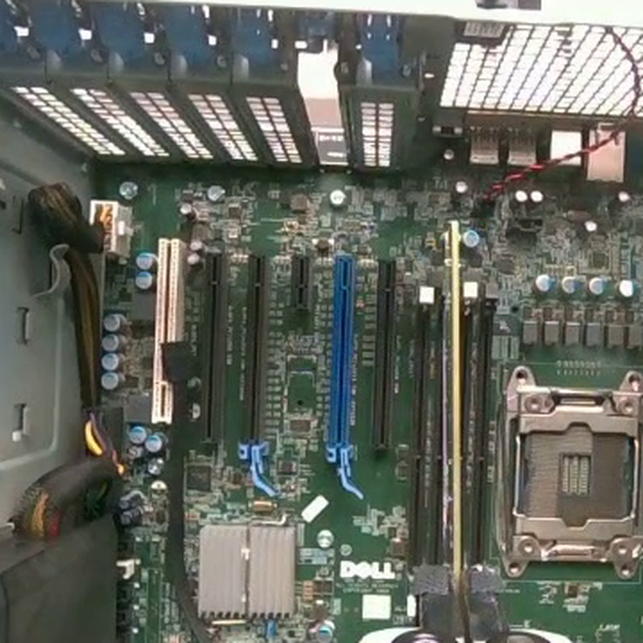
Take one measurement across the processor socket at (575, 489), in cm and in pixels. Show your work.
Actual size ≈ 8.4 cm
Opposite edges: (574, 561), (577, 389)
Apparent size = √((577 − 574)² + (561 − 389)²) = 172 px
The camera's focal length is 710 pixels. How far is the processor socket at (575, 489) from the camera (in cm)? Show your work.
Depth = focal length × actual size / apparent size = 710 × 8.4 / 172 = 34.7 cm
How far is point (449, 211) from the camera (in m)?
0.344
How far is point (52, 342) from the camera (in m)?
0.302
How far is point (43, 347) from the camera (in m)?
0.295
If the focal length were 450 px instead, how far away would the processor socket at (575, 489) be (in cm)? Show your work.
Depth = focal length × actual size / apparent size = 450 × 8.4 / 172 = 22.0 cm
